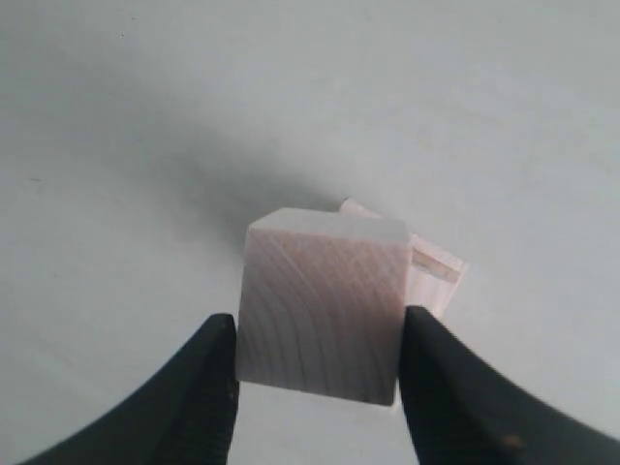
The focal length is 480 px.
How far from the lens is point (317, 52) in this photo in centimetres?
37.3

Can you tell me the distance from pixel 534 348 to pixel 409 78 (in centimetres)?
21.2

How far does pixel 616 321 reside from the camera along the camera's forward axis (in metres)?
0.326

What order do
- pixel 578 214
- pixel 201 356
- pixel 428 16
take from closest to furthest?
pixel 201 356 < pixel 578 214 < pixel 428 16

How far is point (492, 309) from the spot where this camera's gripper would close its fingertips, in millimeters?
256

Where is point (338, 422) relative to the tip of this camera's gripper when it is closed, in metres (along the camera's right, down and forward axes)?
(0.021, 0.118, 0.229)

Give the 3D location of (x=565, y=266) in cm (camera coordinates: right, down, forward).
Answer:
(17.8, 3.6, 33.4)

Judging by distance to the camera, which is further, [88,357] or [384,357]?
[88,357]

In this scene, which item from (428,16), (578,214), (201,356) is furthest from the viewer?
(428,16)

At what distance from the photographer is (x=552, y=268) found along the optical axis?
13.19 inches

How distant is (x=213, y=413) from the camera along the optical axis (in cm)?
9.7

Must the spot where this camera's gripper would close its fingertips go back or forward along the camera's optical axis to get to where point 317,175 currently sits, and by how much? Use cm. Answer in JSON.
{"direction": "forward", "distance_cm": 24.5}

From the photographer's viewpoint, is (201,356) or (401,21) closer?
(201,356)

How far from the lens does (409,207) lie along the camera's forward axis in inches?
13.90

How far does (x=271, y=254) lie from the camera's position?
0.113 m

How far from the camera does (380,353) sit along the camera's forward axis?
11.0 cm

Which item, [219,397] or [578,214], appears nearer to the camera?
[219,397]

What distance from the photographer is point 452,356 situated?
9.1 centimetres

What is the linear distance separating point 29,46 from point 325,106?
26.2cm

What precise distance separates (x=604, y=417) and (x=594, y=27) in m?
0.270

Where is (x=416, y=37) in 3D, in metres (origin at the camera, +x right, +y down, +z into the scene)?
(0.081, -0.133, 0.362)

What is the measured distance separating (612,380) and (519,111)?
0.194 m

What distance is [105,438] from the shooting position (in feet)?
0.227

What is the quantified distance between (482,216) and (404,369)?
0.844 ft

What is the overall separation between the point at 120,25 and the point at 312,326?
1.231 feet

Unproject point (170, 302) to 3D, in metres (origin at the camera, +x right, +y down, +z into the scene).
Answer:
(-0.108, 0.069, 0.375)

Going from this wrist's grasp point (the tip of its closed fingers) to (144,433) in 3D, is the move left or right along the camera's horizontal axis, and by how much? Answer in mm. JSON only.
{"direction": "left", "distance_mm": 25}
